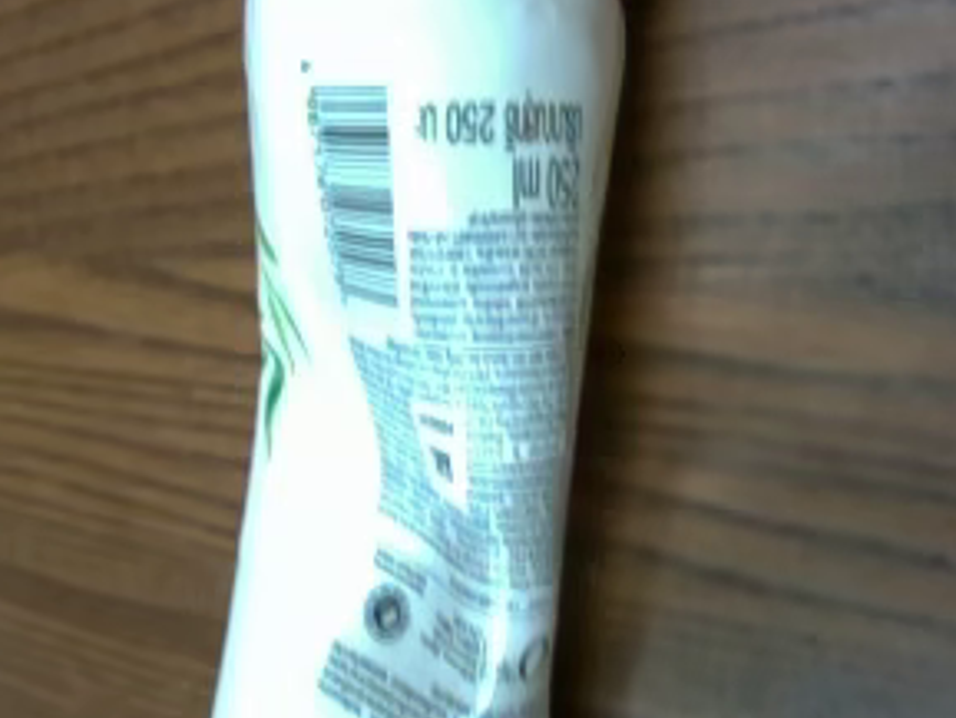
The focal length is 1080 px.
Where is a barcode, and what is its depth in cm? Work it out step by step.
Pixel: (345, 107)
Endpoints: (346, 89), (359, 300)
Apparent size = √((359 - 346)² + (300 - 89)²) = 211 px
True size ≈ 2.4 cm
Distance = focal length · true size / apparent size = 1080 · 2.4 / 211 = 12.3 cm
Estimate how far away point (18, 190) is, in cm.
22.3
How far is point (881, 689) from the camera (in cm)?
15.4
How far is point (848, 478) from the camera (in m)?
0.150
